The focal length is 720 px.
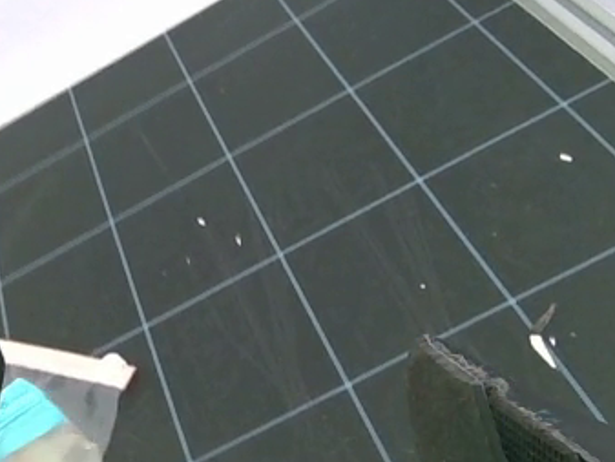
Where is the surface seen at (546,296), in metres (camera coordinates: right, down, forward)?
(0.132, 0.037, 0.417)

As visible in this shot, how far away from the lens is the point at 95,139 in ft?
2.00

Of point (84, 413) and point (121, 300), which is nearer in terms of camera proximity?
point (84, 413)

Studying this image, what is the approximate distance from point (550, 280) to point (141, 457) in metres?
0.26

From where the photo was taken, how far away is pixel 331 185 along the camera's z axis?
50.7cm

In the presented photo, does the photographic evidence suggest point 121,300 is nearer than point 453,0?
Yes

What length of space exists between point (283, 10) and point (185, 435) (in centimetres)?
38.5

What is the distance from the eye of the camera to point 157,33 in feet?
2.20

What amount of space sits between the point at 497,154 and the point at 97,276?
0.29 metres

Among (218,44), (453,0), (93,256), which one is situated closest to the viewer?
(93,256)

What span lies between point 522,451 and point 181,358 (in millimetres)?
377

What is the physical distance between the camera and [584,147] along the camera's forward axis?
0.47m

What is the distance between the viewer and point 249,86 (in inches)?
23.22

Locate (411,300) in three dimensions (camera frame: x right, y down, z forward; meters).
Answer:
(0.061, 0.042, 0.437)

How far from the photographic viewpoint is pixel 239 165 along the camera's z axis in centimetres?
54.2

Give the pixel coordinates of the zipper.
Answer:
(20, 422)

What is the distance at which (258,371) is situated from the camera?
43.6cm

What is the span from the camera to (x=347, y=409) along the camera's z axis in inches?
16.02
